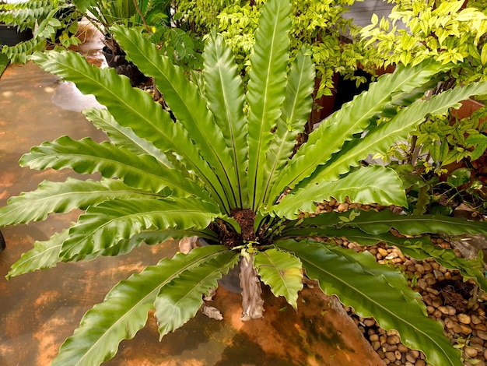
will need to grip the glossy green leaf at (131, 109), how wide is it
Report lengths in m. -> 0.11 m
i need the depth for the glossy green leaf at (131, 109)
Report lengths in m. -> 1.30 m
How long do you think the glossy green leaf at (131, 109) is, in m? -> 0.65 m
